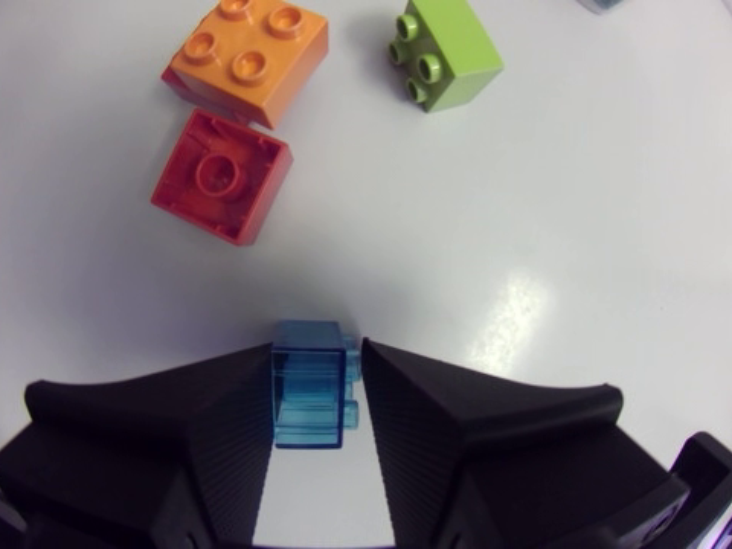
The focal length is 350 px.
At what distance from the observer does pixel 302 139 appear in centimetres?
11.1

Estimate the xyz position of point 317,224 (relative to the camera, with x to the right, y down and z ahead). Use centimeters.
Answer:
(-1.6, -1.6, 11.4)

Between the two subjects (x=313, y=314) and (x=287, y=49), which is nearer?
(x=287, y=49)

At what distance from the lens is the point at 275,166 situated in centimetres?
8.9

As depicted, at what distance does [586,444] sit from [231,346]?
110 millimetres

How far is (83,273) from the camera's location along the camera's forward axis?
105mm

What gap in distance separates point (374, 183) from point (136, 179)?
8.8 cm

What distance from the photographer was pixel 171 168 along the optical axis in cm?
8.7

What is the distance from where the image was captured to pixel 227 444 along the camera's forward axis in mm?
54

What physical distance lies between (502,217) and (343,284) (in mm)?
63

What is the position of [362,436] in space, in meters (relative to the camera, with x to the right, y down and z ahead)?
(0.000, 0.062, 0.122)

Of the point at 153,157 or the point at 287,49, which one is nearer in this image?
the point at 287,49

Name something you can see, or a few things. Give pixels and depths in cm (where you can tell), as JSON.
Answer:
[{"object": "see-through blue brick", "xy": [310, 366]}, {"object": "orange brick", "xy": [246, 57], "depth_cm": 6.9}, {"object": "green brick", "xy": [447, 49], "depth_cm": 8.3}, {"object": "red brick", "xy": [221, 174], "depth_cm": 9.4}]

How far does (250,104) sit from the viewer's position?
74mm

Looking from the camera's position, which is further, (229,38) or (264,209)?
(264,209)

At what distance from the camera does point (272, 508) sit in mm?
122

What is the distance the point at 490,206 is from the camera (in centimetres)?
12.0

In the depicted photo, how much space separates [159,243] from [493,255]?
0.12 m
